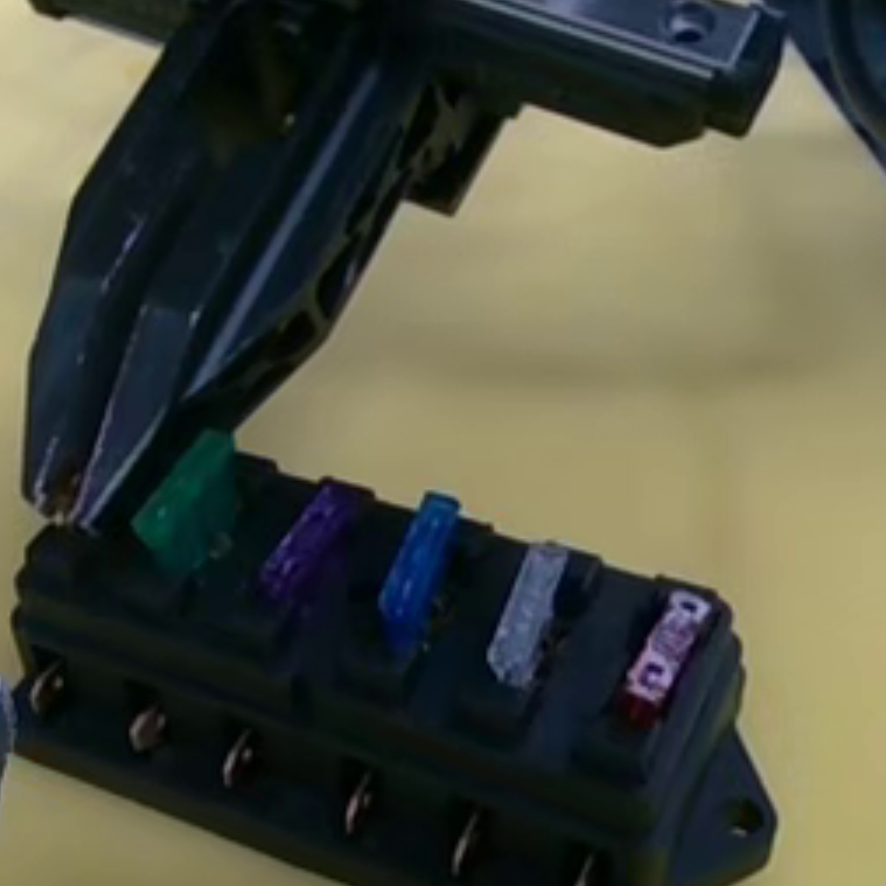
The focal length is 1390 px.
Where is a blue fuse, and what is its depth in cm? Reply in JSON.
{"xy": [404, 600], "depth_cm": 16.3}
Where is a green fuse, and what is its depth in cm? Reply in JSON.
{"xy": [187, 520], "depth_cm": 17.1}
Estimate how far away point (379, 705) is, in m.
0.162
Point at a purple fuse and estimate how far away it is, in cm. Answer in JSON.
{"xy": [288, 579], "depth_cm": 16.9}
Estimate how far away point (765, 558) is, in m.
0.217
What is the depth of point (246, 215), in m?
0.164
